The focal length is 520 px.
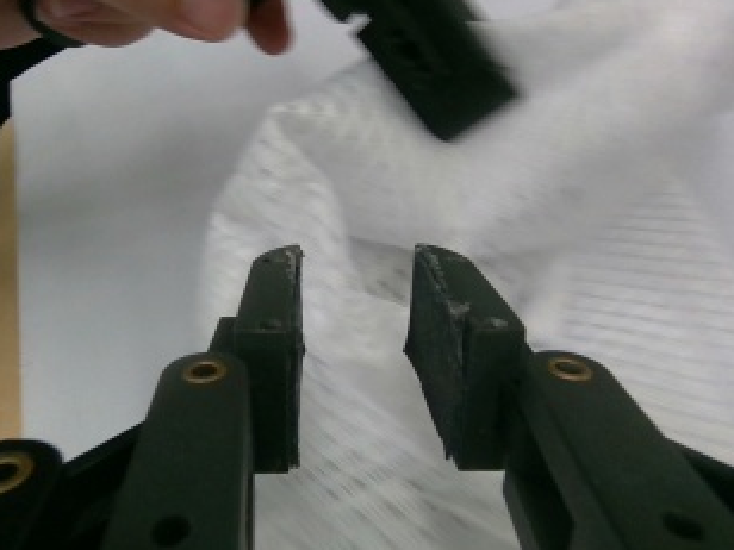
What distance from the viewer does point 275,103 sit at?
27.4 centimetres

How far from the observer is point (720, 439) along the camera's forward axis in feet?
0.50

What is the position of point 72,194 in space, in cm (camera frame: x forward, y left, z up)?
(27.2, 16.2, 4.5)

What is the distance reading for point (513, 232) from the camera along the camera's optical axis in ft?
0.64

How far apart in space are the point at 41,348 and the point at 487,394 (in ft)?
0.71

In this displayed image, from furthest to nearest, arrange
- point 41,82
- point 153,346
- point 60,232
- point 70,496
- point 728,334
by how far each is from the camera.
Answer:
point 41,82
point 60,232
point 153,346
point 728,334
point 70,496

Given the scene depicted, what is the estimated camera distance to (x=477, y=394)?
75 mm

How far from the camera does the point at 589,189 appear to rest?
19.7 centimetres

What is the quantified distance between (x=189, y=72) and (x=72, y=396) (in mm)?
205

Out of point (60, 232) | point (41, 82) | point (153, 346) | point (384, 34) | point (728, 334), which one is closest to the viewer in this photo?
point (384, 34)

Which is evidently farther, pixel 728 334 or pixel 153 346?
pixel 153 346

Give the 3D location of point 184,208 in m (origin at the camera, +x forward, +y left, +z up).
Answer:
(0.247, 0.089, 0.033)

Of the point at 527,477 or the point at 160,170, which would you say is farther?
the point at 160,170

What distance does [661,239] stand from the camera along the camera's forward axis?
0.19 m

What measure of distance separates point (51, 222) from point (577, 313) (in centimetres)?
25.7

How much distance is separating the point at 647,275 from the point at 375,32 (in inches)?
4.81

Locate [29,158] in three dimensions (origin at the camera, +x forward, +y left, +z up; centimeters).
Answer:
(30.0, 20.6, 7.2)

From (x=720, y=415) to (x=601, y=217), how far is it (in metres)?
0.07

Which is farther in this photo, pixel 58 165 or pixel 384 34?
pixel 58 165

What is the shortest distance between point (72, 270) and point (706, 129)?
0.918ft

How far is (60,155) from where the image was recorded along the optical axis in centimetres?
29.5

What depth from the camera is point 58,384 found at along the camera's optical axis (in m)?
0.21

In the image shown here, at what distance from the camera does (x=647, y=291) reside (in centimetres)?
18.0
